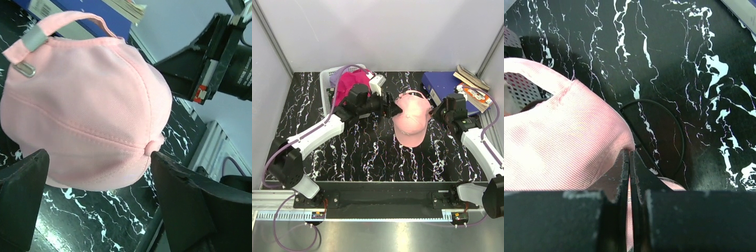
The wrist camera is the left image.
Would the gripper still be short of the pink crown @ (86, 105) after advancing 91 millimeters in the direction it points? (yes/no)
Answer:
No.
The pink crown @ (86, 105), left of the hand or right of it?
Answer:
That's left.
